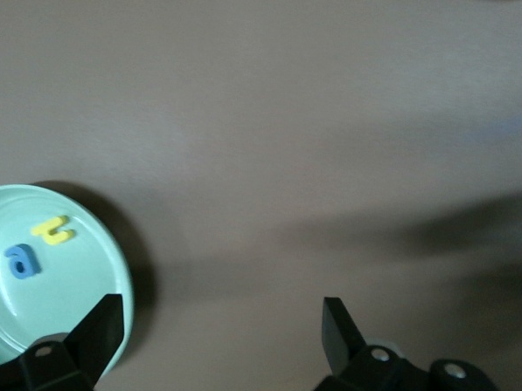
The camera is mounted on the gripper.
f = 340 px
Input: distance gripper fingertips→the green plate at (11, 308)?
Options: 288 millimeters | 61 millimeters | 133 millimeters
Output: 288 millimeters
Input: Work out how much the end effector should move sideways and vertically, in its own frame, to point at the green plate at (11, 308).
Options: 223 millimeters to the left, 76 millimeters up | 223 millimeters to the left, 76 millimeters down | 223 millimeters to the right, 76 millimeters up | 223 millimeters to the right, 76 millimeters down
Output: 223 millimeters to the left, 76 millimeters down
